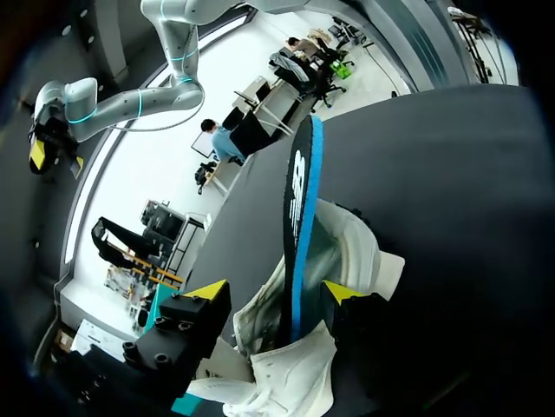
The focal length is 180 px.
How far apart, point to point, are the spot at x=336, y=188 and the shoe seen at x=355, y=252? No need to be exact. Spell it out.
seven inches

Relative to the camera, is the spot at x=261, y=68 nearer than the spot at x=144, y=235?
no

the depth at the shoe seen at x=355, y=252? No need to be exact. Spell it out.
five inches

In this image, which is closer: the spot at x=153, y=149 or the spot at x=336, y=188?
the spot at x=336, y=188

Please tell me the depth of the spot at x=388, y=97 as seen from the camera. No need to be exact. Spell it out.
fifty-four inches

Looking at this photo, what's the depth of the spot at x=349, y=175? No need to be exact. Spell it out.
eleven inches

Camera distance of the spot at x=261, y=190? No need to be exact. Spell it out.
twenty-one inches

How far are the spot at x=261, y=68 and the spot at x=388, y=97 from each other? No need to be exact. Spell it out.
one hundred eleven inches

